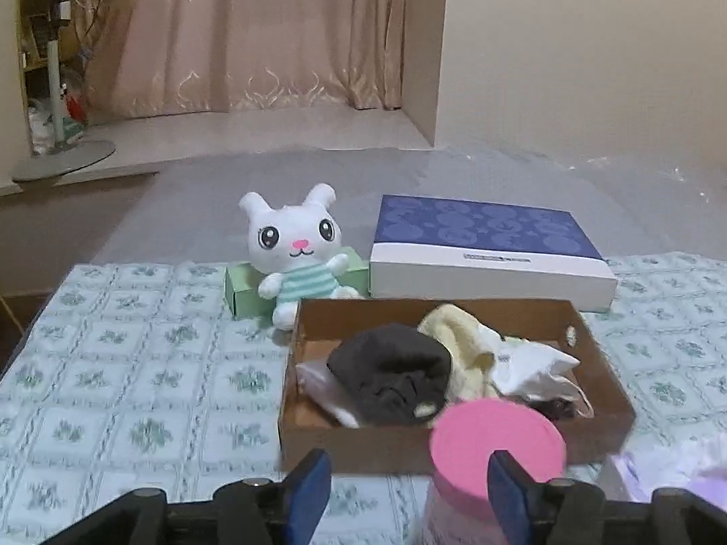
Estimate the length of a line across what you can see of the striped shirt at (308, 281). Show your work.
Actual size ≈ 6.9 cm
Edge pixels: (281, 285), (335, 278)
Apparent size = √((335 − 281)² + (285 − 278)²) = 54 px
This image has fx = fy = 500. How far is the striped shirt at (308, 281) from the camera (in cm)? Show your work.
Distance = focal length × actual size / apparent size = 500 × 6.9 / 54 = 63.9 cm
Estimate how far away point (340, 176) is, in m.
1.120
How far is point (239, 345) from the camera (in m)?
0.600
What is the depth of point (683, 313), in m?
0.727
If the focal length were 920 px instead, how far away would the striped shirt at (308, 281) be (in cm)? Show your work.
Distance = focal length × actual size / apparent size = 920 × 6.9 / 54 = 117.6 cm
